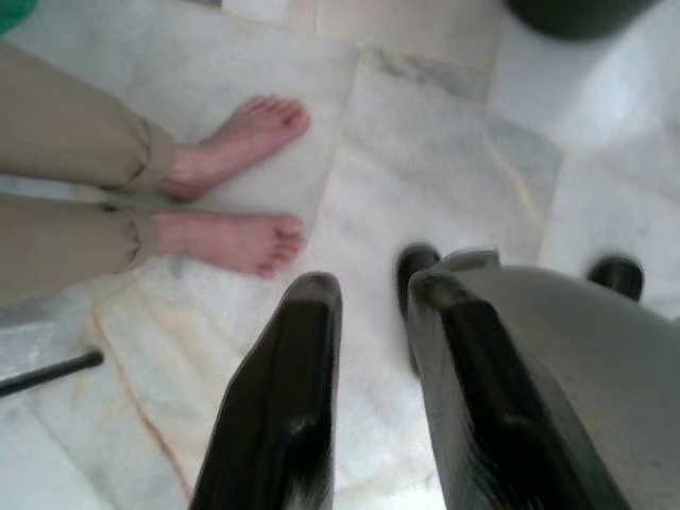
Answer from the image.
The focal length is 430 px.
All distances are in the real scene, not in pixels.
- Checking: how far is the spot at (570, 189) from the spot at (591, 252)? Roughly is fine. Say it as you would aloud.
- ten centimetres
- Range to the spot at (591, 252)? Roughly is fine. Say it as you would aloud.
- sixty-three centimetres
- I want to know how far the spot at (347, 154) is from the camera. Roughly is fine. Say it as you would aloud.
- sixty-seven centimetres
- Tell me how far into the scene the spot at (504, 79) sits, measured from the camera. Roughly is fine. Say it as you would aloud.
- sixty-five centimetres
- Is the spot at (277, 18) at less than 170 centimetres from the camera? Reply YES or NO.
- YES
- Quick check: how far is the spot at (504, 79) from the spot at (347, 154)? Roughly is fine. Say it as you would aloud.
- twenty-six centimetres
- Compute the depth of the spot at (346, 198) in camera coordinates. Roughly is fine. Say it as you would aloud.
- sixty-seven centimetres
